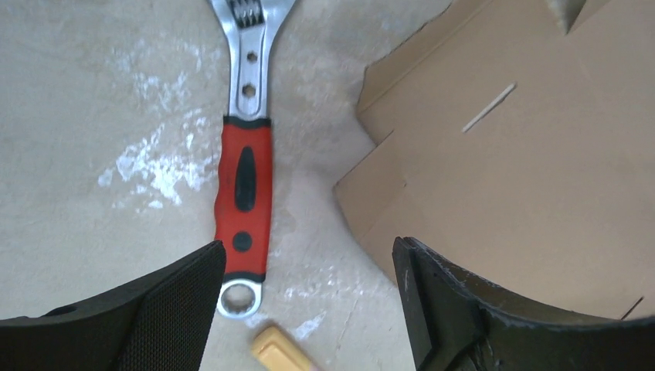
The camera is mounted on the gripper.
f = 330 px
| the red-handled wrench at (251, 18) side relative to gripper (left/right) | left |
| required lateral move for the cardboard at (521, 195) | right |
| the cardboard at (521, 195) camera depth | 276 mm |
